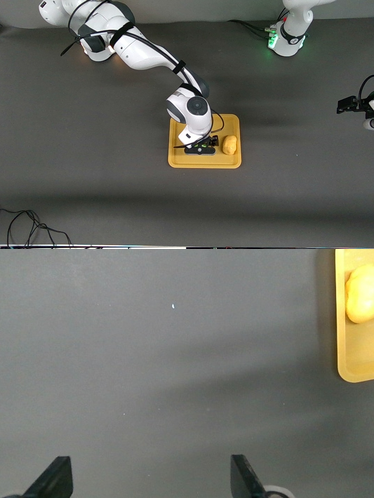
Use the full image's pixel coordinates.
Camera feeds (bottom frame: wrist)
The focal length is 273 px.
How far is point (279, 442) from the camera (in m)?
0.55
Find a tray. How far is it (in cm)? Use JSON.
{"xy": [356, 360], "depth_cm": 50.3}
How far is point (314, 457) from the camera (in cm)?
56.4
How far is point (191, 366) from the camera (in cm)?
50.0
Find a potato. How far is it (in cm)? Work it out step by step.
Position in the image: (367, 292)
Opposite edges: (368, 264), (368, 320)
Apparent size = 320 - 264 = 56 px
Real size ~ 8.9 cm
Distance = focal length * real size / apparent size = 273 * 8.9 / 56 = 43.4 cm
